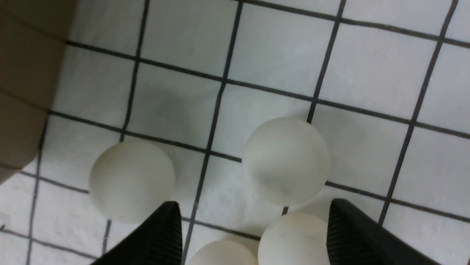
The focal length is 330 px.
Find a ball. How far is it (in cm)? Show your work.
Position in the image: (133, 171)
Opposite edges: (97, 208), (164, 152)
Apparent span = √((164 − 97)² + (208 − 152)²) = 87 px
Real span ≈ 3.9 cm
Distance = focal length × real span ÷ apparent span = 330 × 3.9 ÷ 87 = 14.8 cm
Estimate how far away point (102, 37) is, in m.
0.175
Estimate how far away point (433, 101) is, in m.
0.156
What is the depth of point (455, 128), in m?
0.156
